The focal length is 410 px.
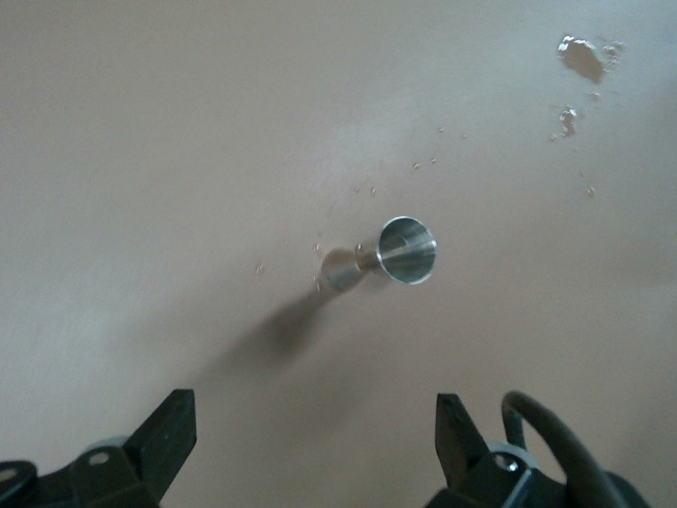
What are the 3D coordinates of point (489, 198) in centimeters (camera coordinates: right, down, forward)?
(17.2, -7.0, 47.7)

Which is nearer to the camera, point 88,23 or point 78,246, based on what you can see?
point 78,246

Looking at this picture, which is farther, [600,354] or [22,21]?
[600,354]

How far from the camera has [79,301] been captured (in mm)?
304

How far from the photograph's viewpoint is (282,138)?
38.6 centimetres

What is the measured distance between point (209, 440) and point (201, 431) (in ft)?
0.034

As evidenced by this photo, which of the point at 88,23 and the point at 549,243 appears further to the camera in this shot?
the point at 549,243

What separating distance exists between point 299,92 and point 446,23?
0.226 m

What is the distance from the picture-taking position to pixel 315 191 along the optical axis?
0.391 m

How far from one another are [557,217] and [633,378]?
0.234 meters

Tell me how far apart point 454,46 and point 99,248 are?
1.452ft

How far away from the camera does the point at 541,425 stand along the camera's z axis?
12.0 centimetres

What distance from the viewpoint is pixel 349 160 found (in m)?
0.410

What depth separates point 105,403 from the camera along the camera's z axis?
0.300 metres

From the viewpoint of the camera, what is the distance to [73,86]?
322 millimetres

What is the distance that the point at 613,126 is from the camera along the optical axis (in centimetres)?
59.0

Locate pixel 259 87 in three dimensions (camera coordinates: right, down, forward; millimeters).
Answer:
(-77, -161, 384)
